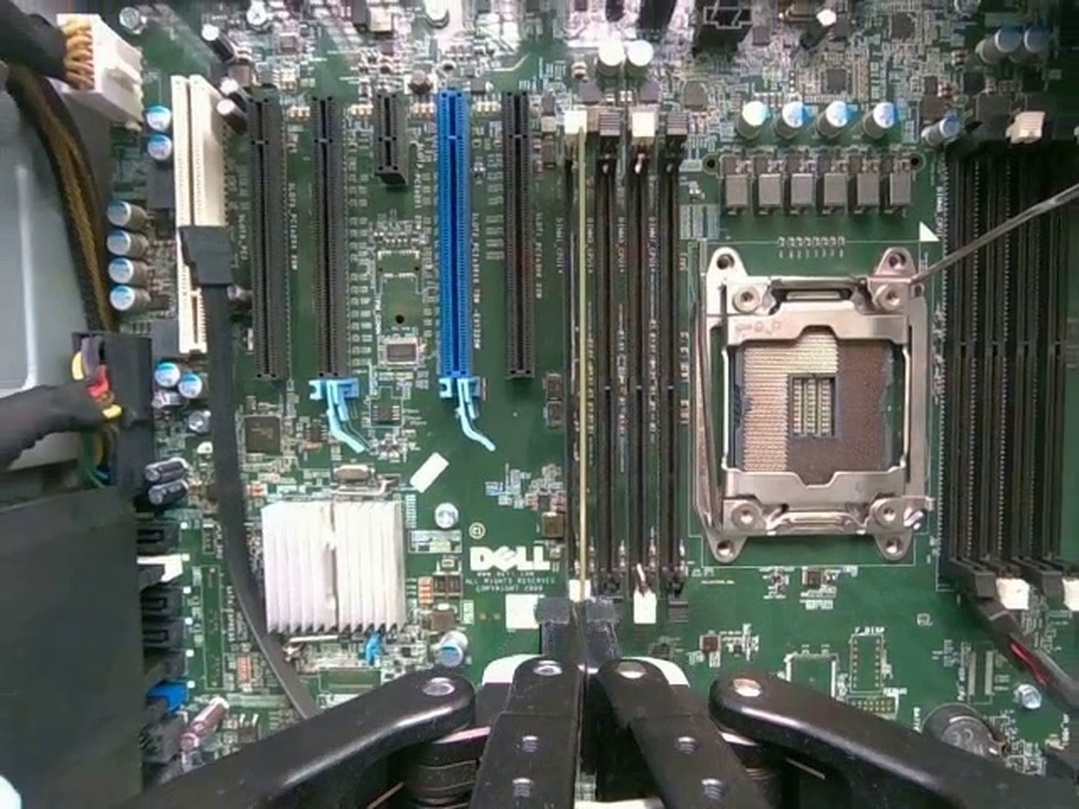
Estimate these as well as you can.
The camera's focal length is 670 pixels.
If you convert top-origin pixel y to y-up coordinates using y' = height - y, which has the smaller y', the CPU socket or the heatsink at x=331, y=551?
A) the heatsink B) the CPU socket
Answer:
A
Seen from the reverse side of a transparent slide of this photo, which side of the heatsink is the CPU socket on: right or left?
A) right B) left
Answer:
B
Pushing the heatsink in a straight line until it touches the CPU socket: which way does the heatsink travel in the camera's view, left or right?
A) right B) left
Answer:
A
